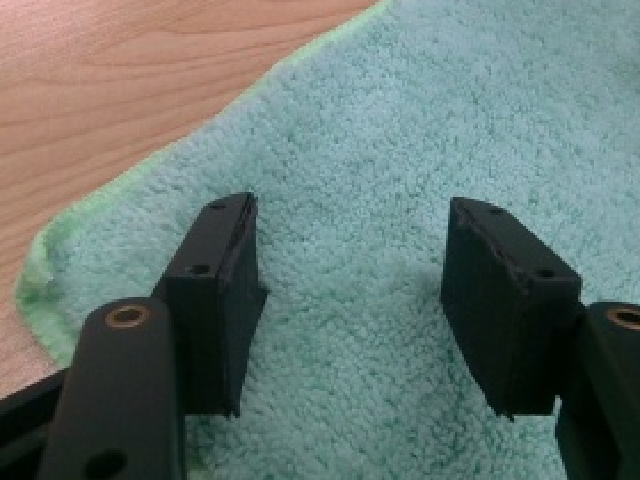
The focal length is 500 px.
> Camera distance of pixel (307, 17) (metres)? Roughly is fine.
~0.15 metres
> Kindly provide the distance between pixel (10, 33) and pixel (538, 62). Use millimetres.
~154 millimetres
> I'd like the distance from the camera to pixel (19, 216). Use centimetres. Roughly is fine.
~10 centimetres
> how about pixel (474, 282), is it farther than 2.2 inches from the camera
Yes
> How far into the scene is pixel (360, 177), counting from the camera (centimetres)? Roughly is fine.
~11 centimetres
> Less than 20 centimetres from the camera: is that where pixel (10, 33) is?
Yes
